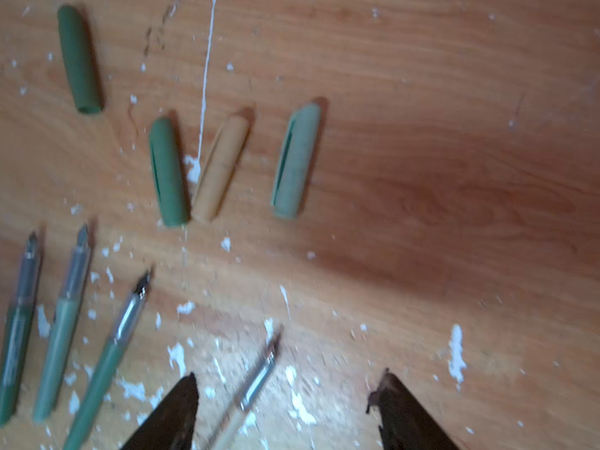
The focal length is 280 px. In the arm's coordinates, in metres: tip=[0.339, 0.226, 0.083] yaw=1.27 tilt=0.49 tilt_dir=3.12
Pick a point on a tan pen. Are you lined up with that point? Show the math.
Tan pen: pixel (220, 439)
Going straight down, the gripper lands at: (307, 325)
Error right in the picture ≈ -0.053 m
Error up in the picture ≈ -0.069 m
Picture right, in the arm's axes = (cos(yaw), sin(yaw)) = (cos(1.27), sin(1.27)) = (0.296, 0.955)
Picture up, in the arm's axes = (-sin(yaw), cos(yaw)) = (-0.955, 0.296)
Move = error right × picture right + error up × picture up = -0.053 × (0.296, 0.955) + (-0.069) × (-0.955, 0.296) = (0.050, -0.071) m
New position = tip + move = (0.339, 0.226) + (0.050, -0.071) = (0.389, 0.155) m
Distance to move = √(0.050² + (-0.071)²) = 0.087 m
Lined up (within 0.02 m)? 0.087 ≥ 0.02, so no
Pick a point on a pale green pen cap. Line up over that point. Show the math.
Pale green pen cap: pixel (304, 122)
Going straight down, the gripper lands at: (307, 325)
Error right in the picture ≈ -0.001 m
Error up in the picture ≈ 0.105 m
Picture right, in the arm's axes = (cos(yaw), sin(yaw)) = (cos(1.27), sin(1.27)) = (0.296, 0.955)
Picture up, in the arm's axes = (-sin(yaw), cos(yaw)) = (-0.955, 0.296)
Move = error right × picture right + error up × picture up = -0.001 × (0.296, 0.955) + 0.105 × (-0.955, 0.296) = (-0.101, 0.030) m
New position = tip + move = (0.339, 0.226) + (-0.101, 0.030) = (0.238, 0.256) m
Distance to move = √((-0.101)² + 0.030²) = 0.105 m
Lined up to begin with (within 0.02 m)? 0.105 ≥ 0.02, so no
